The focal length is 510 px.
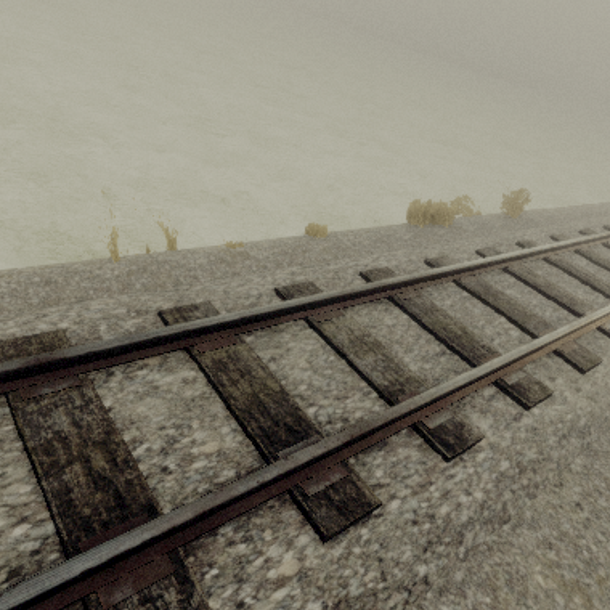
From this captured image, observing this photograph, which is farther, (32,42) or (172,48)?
(172,48)

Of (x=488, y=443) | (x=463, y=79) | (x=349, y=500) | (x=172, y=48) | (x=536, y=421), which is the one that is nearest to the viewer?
(x=349, y=500)

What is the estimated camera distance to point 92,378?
4.05 meters

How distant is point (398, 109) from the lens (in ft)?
84.9

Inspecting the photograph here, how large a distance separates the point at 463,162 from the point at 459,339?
1556 centimetres

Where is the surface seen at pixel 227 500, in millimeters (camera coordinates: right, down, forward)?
(-482, 1171, 3293)

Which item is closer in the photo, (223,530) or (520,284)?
(223,530)

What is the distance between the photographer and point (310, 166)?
46.2ft

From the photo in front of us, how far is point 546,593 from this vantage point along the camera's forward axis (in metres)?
3.92

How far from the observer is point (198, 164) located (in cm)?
1184

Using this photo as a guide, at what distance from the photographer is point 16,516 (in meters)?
3.08

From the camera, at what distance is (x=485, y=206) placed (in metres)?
15.6

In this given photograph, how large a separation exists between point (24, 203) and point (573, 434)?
328 inches

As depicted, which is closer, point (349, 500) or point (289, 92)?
point (349, 500)

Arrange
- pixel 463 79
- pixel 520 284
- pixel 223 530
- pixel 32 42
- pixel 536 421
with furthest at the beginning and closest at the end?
1. pixel 463 79
2. pixel 32 42
3. pixel 520 284
4. pixel 536 421
5. pixel 223 530

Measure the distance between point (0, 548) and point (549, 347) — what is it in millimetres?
5822

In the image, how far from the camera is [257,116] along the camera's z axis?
1701 cm

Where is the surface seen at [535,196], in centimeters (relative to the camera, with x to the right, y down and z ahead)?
(826, -397, 1832)

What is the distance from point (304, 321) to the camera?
548cm

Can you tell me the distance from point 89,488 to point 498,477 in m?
3.21

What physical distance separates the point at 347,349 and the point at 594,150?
33.2 metres
